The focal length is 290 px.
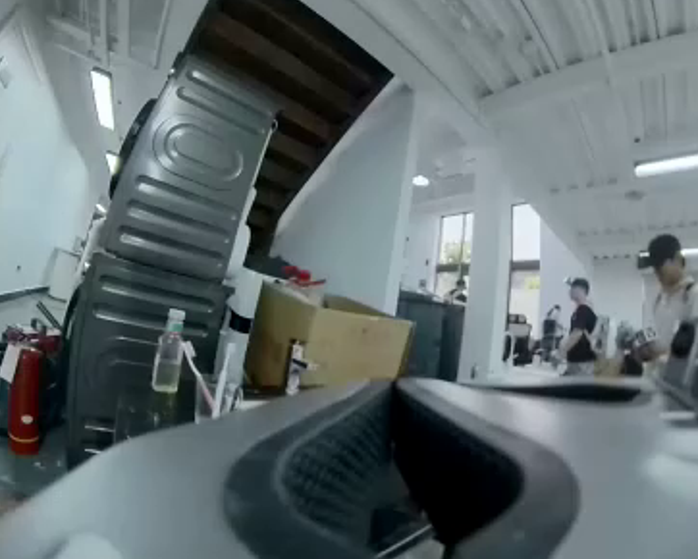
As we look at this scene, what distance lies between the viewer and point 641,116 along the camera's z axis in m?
1.534

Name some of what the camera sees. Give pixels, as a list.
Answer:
- red fire extinguisher [22,388]

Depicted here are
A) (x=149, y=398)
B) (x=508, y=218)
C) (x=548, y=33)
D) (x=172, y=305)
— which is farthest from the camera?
(x=508, y=218)

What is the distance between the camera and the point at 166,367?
692 millimetres

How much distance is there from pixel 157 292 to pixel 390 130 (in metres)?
1.761

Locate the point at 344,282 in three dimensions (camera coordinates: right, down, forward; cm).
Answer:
(-3.3, 2.1, 194.0)

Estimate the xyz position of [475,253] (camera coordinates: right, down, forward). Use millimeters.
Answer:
(1018, -196, 2203)

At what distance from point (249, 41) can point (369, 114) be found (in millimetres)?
1053

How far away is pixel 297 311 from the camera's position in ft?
3.750

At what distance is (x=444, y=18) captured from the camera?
1.352 metres

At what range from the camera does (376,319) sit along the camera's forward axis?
1.241m

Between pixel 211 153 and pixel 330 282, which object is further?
pixel 330 282

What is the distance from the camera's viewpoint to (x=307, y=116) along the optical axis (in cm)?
203.3

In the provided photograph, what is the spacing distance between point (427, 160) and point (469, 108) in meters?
1.080

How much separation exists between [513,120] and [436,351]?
2122 mm

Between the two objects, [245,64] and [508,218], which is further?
[508,218]

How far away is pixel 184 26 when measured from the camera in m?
1.383

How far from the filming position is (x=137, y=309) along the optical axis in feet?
3.111
